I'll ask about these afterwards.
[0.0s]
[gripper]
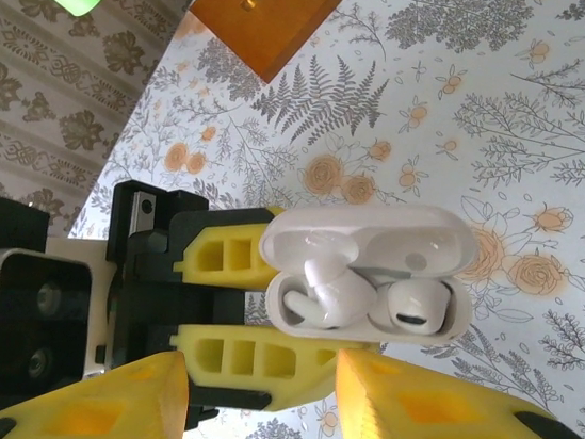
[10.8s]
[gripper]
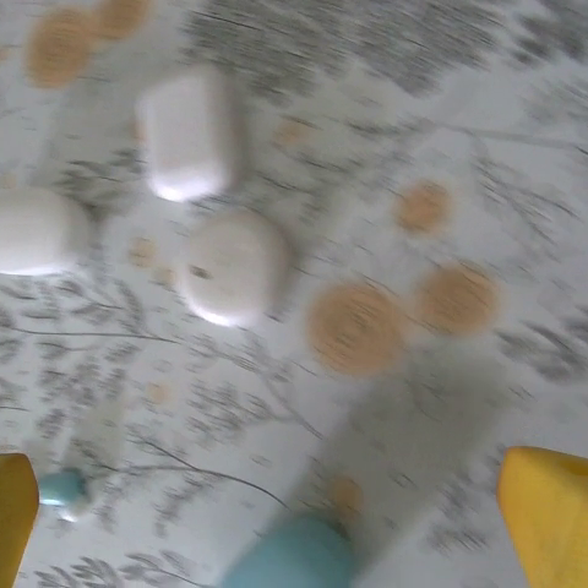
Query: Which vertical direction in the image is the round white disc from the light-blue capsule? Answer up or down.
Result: up
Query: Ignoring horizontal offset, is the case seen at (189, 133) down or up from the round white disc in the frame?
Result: up
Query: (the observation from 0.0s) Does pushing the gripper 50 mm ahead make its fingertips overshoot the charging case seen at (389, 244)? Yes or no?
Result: yes
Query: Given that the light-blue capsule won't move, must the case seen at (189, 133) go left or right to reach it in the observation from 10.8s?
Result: right
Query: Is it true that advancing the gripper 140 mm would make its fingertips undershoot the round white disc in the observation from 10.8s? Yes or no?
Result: no
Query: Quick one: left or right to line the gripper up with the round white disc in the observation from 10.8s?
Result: left
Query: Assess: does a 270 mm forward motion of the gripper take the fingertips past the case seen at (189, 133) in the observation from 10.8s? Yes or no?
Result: yes
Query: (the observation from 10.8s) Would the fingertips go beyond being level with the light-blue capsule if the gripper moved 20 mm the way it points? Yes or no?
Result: no
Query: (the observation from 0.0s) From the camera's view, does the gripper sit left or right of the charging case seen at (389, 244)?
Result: left
